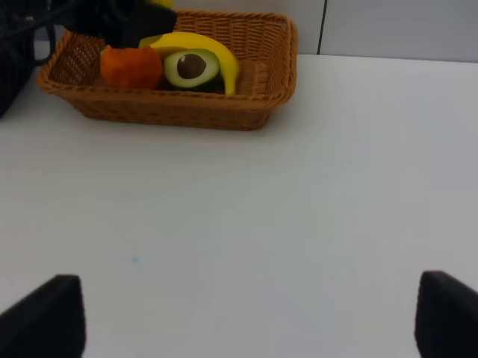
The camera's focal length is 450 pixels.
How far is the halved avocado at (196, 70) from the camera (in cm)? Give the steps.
Actual span ≈ 7.3 cm
Edges: (163, 70), (219, 70)
Apparent span = 219 − 163 = 56 px
Distance = focal length × actual span ÷ apparent span = 450 × 7.3 ÷ 56 = 58.7 cm
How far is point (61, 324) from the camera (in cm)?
10.4
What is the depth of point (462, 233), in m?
0.456
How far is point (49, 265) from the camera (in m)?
0.432
